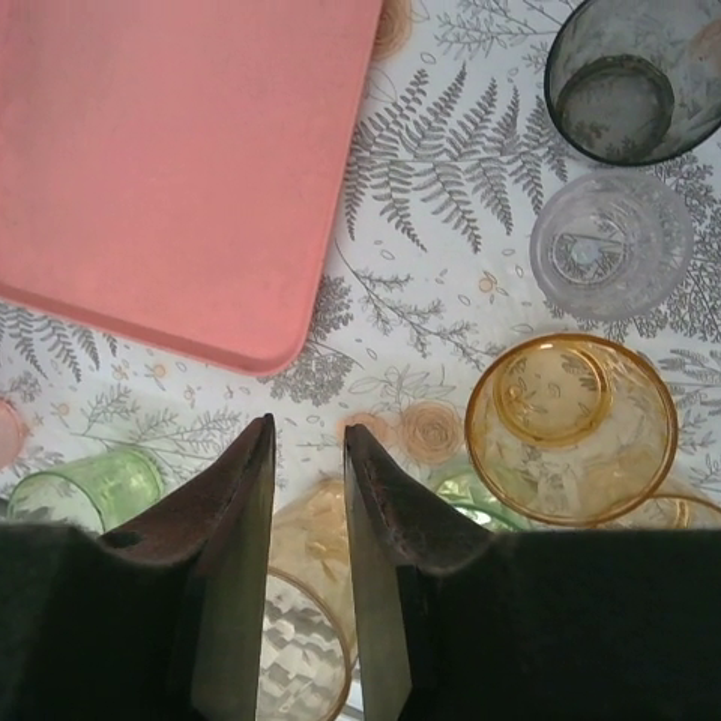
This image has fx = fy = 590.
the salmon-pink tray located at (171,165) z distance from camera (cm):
37.5
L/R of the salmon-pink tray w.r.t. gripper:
left
